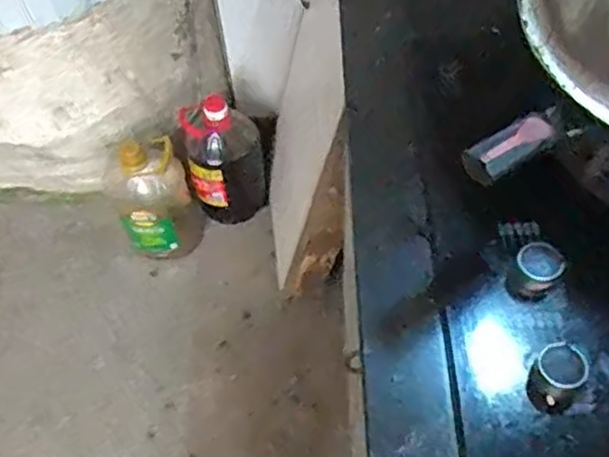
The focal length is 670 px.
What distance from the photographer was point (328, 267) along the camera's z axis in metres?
1.379

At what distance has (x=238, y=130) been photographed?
4.484 ft

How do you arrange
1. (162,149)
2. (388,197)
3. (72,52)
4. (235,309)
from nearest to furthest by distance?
1. (388,197)
2. (72,52)
3. (162,149)
4. (235,309)

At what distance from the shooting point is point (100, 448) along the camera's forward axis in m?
1.310

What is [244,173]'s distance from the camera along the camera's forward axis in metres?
1.439

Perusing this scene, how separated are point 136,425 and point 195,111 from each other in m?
0.647

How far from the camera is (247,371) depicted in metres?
1.388

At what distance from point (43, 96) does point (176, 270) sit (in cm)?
46.7

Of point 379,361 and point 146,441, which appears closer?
point 379,361

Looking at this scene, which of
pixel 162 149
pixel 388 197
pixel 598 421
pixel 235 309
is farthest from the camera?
pixel 235 309

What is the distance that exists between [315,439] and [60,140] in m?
0.777

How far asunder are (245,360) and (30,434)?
0.458 metres

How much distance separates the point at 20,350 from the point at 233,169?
60.5 centimetres

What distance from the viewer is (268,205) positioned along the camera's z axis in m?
1.501

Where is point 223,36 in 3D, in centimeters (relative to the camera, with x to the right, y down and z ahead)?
(-16.7, -39.1, 136.4)

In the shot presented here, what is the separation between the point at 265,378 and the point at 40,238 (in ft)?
2.092

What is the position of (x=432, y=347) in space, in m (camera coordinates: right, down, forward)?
(0.111, 0.104, 0.600)

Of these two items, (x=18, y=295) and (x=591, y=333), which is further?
(x=18, y=295)

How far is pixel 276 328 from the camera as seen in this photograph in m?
1.407

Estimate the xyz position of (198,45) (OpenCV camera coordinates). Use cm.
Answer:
(-21.1, -36.3, 132.6)

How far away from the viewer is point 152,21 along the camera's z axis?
119.3 centimetres

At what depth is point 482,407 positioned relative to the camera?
564mm

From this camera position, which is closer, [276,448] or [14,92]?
[14,92]
